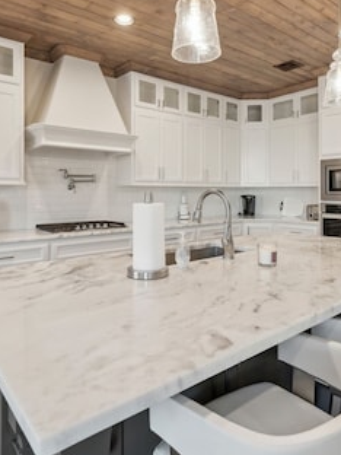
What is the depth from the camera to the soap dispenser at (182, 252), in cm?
162.1
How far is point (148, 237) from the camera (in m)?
1.424
